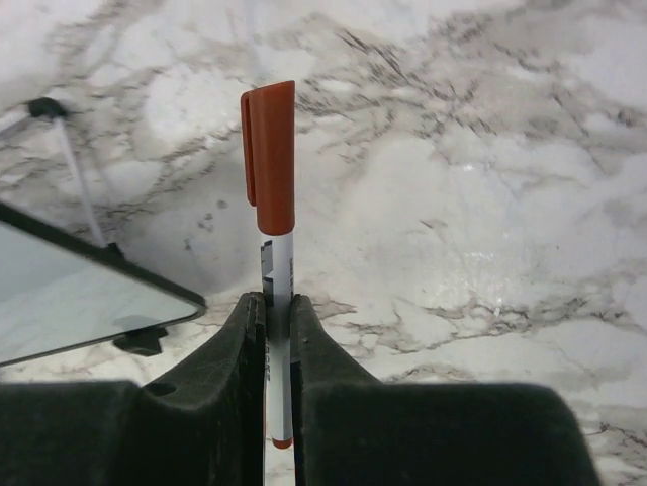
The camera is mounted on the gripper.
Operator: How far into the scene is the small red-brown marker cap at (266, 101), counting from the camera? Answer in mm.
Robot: Maybe 108mm.
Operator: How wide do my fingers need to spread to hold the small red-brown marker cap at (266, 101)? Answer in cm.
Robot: Close to 1.3cm.
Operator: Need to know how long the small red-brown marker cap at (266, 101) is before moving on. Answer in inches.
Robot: Estimated 1.5in.
